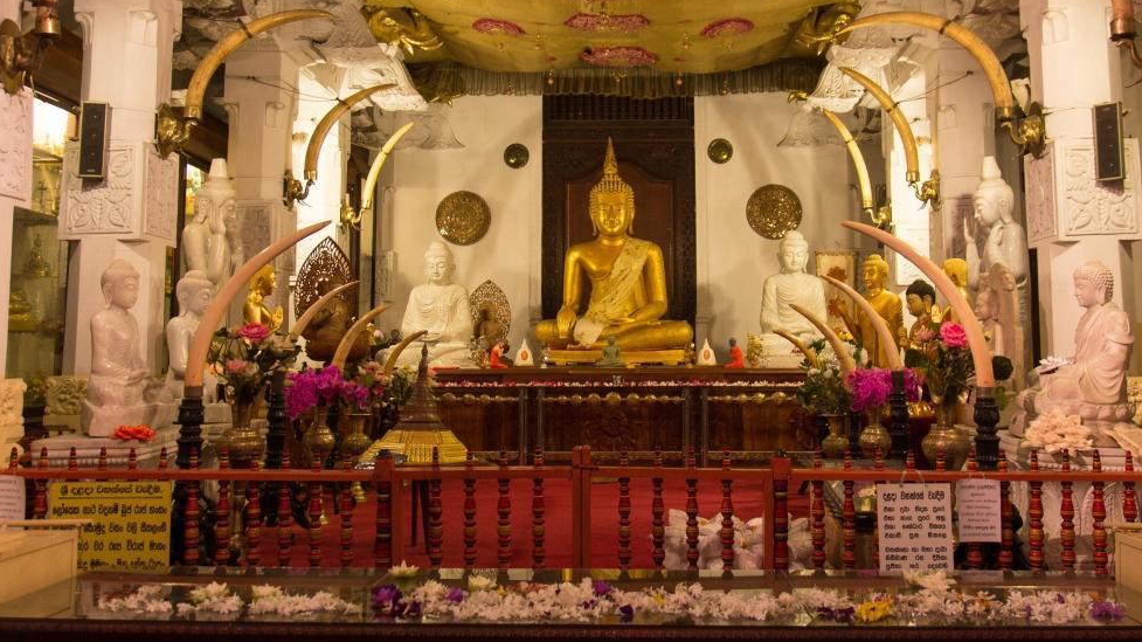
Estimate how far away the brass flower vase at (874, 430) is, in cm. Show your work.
Opposite edges: (875, 407), (875, 459)
Real span ≈ 23.4 cm
Apparent span = 459 - 407 = 52 px
Focal length ≈ 1060 px
Depth = focal length × real span / apparent span = 1060 × 23.4 / 52 = 477.0 cm
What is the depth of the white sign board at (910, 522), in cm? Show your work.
Opposite edges: (915, 482), (915, 573)
Real span ≈ 31.1 cm
Apparent span = 573 - 482 = 91 px
Depth = focal length × real span / apparent span = 1060 × 31.1 / 91 = 362.3 cm
